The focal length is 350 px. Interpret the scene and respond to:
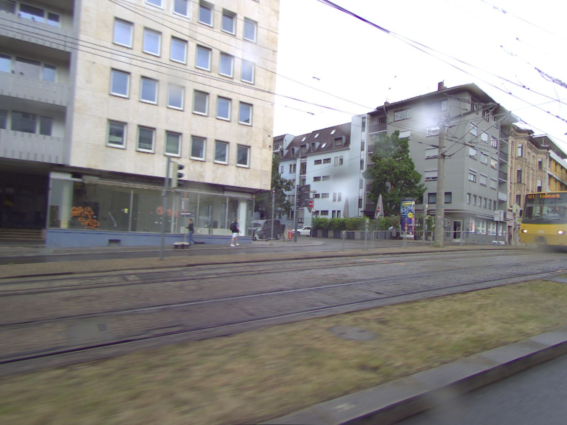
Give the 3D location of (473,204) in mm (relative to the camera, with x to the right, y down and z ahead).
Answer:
(23089, -883, 43058)

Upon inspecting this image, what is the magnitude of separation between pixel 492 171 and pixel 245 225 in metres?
38.7

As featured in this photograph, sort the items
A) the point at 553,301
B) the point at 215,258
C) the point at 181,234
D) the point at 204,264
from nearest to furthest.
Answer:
the point at 553,301 → the point at 204,264 → the point at 215,258 → the point at 181,234

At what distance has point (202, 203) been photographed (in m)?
33.5

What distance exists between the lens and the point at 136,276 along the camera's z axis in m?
8.20

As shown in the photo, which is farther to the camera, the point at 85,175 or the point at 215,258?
the point at 85,175

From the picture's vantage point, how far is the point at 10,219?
23125mm

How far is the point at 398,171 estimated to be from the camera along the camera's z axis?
1682 inches

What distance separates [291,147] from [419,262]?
52733mm

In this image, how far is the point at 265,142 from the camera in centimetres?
2421

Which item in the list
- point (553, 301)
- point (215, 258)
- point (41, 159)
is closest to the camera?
point (553, 301)

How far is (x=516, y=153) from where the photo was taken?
182 feet

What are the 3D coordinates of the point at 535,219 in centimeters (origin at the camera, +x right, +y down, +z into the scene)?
(1499, 37, 2110)

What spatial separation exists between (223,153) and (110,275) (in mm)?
20114

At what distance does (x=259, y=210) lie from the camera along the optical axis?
69.8 meters

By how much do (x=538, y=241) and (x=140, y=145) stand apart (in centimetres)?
2417

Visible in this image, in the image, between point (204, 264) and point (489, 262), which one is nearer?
point (204, 264)

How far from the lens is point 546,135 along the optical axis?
6830 centimetres

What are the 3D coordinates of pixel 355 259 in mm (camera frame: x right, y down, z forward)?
(2506, 1576, 12164)

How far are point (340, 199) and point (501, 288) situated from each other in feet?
153

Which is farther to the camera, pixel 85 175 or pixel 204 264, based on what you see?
pixel 85 175

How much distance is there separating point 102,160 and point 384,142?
105 feet

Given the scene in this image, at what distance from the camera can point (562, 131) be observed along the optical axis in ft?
52.8
